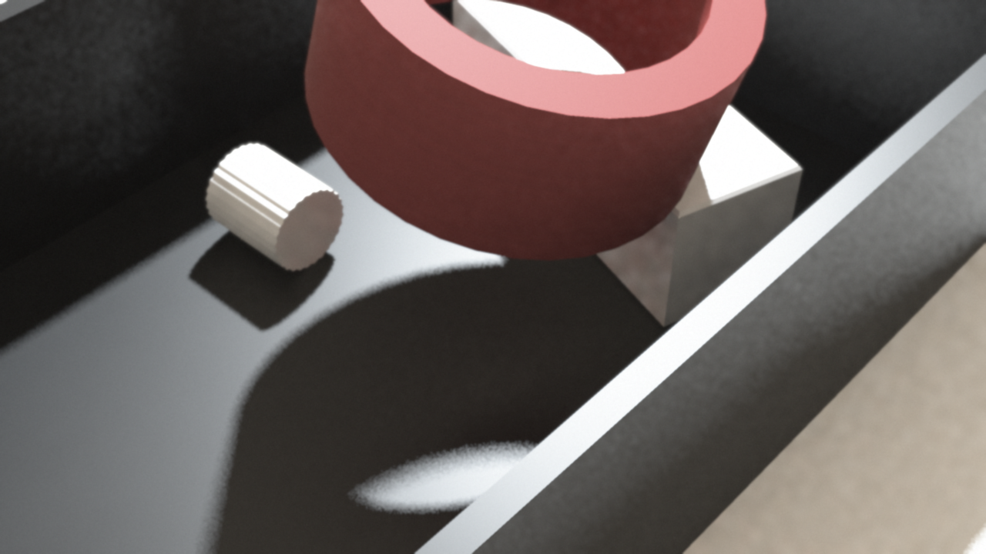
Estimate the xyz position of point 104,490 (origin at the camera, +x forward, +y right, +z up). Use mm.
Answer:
(336, -92, -51)

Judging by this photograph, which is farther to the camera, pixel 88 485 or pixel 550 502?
pixel 88 485

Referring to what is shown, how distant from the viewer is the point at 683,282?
36.8 centimetres

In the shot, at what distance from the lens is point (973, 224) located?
387 mm

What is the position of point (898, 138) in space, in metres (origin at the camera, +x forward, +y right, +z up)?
(0.321, 0.092, 0.031)

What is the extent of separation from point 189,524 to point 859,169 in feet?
0.565

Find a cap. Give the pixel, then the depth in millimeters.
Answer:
(274, 206), 377 millimeters

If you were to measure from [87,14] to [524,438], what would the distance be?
15.8cm

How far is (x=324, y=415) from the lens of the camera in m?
0.354

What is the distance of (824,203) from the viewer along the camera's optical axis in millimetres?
304

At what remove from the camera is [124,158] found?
1.327 feet

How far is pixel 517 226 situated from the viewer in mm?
320

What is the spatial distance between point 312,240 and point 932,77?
179mm

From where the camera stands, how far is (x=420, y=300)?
383mm

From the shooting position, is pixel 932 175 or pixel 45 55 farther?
pixel 45 55

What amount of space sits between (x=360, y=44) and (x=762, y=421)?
0.125 m

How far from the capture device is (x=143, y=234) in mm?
402
